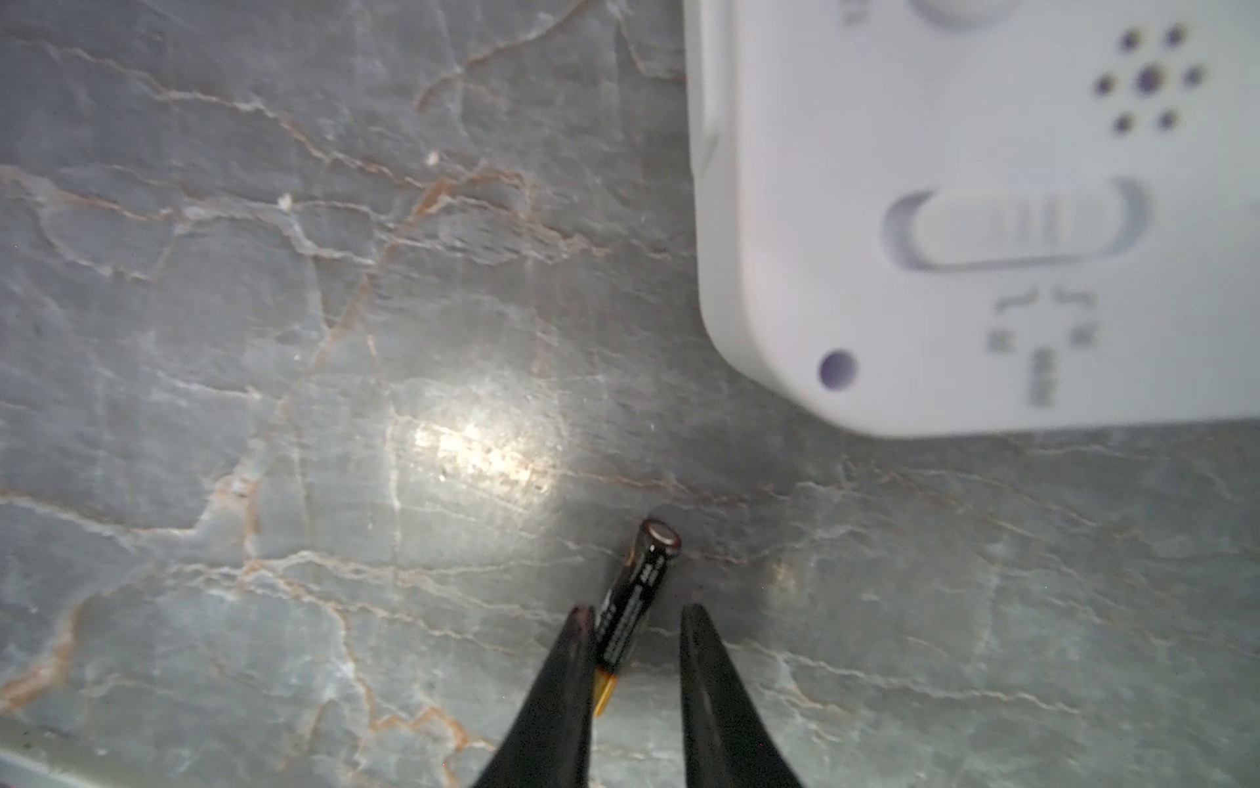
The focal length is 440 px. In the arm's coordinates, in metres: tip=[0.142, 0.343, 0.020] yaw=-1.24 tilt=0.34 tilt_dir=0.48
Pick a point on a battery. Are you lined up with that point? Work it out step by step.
Battery: at (638, 592)
Where the gripper would land: (637, 614)
Gap right in the picture ≈ 0.001 m
Gap up in the picture ≈ 0.005 m
Picture right, in the arm's axes = (cos(yaw), sin(yaw)) = (cos(-1.24), sin(-1.24)) = (0.325, -0.946)
Picture up, in the arm's axes = (-sin(yaw), cos(yaw)) = (0.946, 0.325)
Move = gap right × picture right + gap up × picture up = 0.001 × (0.325, -0.946) + 0.005 × (0.946, 0.325) = (0.005, 0.001) m
Goal = tip + move = (0.142, 0.343) + (0.005, 0.001) = (0.147, 0.344) m
Distance to move = √(0.005² + 0.001²) = 0.005 m
Lined up (within 0.02 m)? 0.005 < 0.02, so yes
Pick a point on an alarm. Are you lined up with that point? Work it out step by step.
Alarm: at (988, 205)
Where the gripper would land: (637, 614)
Gap right in the picture ≈ 0.039 m
Gap up in the picture ≈ 0.073 m
Picture right, in the arm's axes = (cos(yaw), sin(yaw)) = (cos(-1.24), sin(-1.24)) = (0.325, -0.946)
Picture up, in the arm's axes = (-sin(yaw), cos(yaw)) = (0.946, 0.325)
Move = gap right × picture right + gap up × picture up = 0.039 × (0.325, -0.946) + 0.073 × (0.946, 0.325) = (0.082, -0.013) m
Goal = tip + move = (0.142, 0.343) + (0.082, -0.013) = (0.224, 0.330) m
Distance to move = √(0.082² + (-0.013)²) = 0.083 m
Lined up (within 0.02 m)? 0.083 ≥ 0.02, so no
